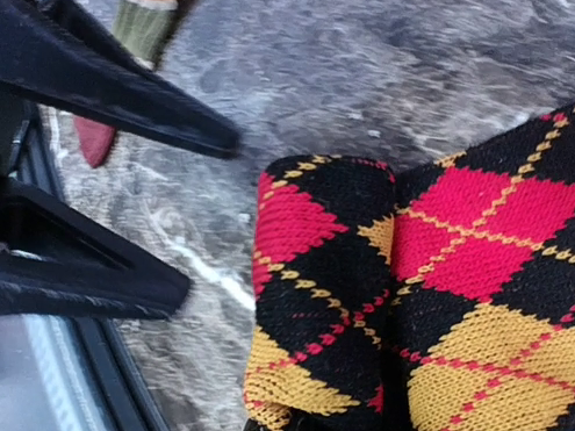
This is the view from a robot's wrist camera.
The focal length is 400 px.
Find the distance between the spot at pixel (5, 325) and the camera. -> ~33.6 centimeters
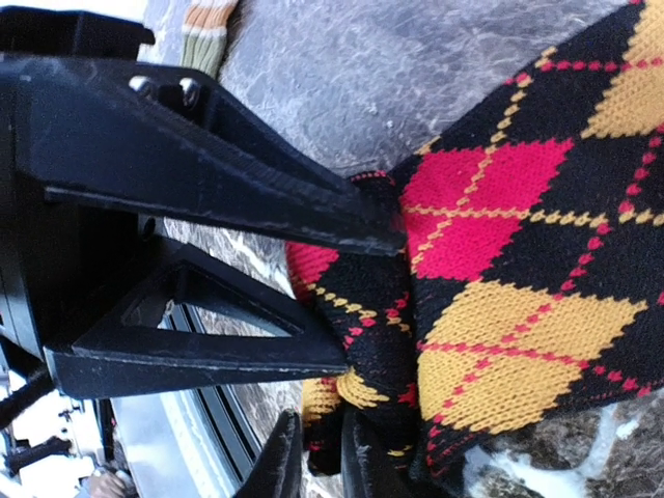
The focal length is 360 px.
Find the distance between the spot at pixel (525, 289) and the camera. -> ~6.4 centimeters
